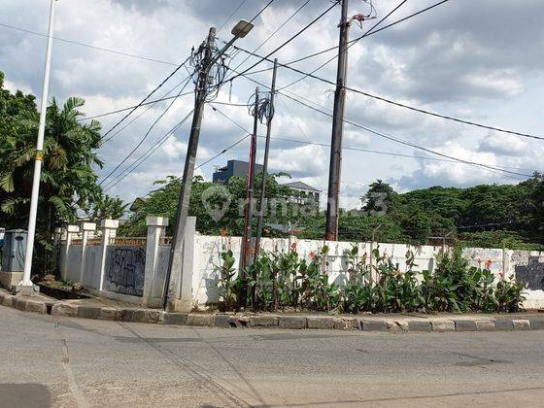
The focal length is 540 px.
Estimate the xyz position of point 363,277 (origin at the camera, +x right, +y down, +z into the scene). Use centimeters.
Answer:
(232, 185, 1349)

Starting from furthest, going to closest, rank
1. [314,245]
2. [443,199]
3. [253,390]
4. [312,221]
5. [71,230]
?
[443,199] → [312,221] → [71,230] → [314,245] → [253,390]

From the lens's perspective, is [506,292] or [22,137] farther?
[22,137]

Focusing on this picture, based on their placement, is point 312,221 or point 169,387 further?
point 312,221

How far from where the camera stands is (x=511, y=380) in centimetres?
687

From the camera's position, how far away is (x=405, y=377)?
6.85m

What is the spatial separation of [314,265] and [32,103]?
2356cm

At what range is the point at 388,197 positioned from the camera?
5220cm

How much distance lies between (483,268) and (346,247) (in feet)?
15.1

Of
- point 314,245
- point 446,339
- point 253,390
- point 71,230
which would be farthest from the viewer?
point 71,230

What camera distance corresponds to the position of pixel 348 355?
8.35 meters

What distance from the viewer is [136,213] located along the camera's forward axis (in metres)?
26.7

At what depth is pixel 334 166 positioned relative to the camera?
563 inches

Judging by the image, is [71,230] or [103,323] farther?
[71,230]

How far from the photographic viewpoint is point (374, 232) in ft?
43.9

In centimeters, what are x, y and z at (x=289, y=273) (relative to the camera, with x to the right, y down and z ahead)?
(40, 161, 1249)

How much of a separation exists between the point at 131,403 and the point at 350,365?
333cm

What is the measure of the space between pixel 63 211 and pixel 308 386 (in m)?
15.6

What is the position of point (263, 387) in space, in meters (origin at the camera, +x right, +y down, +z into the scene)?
(-0.09, 2.05, 6.04)

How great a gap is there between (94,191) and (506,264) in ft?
49.4

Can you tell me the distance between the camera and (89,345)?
8461 mm

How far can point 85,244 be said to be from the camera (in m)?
17.5

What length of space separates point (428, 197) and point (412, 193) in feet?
19.4
